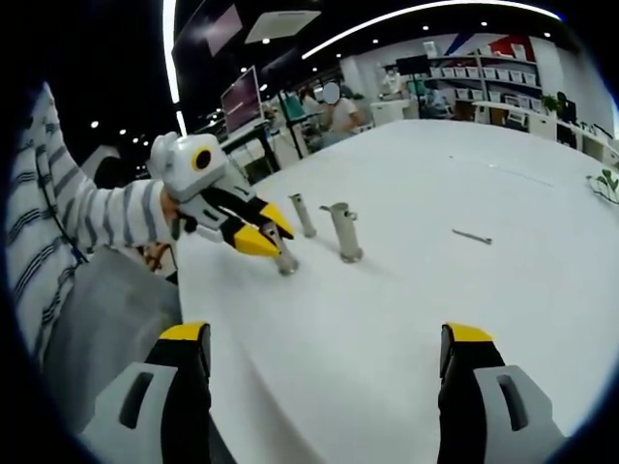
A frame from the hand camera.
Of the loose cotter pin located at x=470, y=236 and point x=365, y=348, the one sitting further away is the loose cotter pin located at x=470, y=236.
